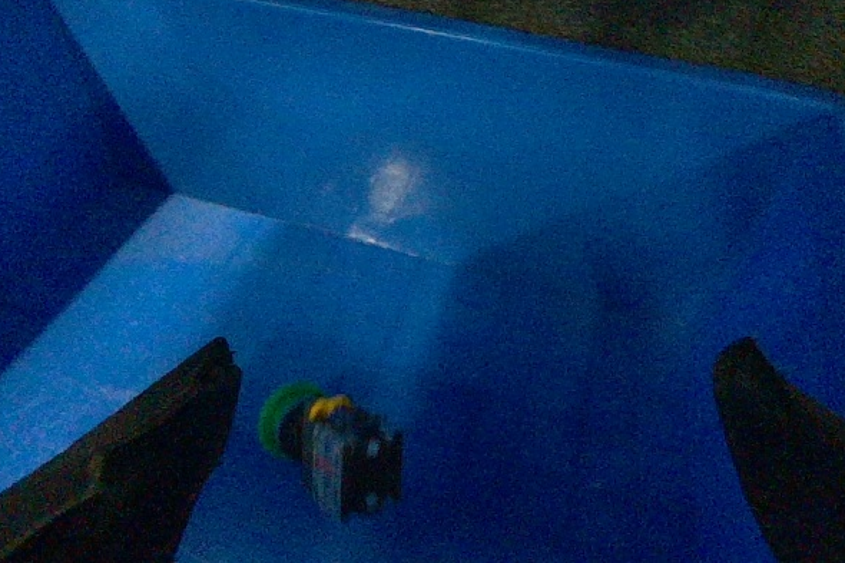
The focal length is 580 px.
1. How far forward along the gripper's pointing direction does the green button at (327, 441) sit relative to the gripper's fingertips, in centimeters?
8.3 centimeters
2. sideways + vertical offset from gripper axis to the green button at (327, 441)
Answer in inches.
2.0 inches left, 4.7 inches down
